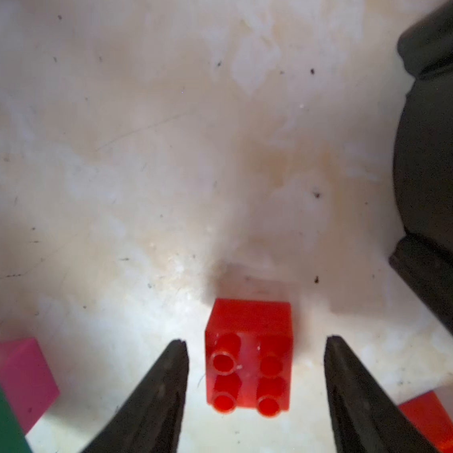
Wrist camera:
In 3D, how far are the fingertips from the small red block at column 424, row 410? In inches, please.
Roughly 3.1 in.
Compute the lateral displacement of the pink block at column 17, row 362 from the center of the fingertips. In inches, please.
For the pink block at column 17, row 362: 4.1 in left.
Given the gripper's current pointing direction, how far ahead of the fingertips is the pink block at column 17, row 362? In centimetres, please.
Estimated 1.4 cm.
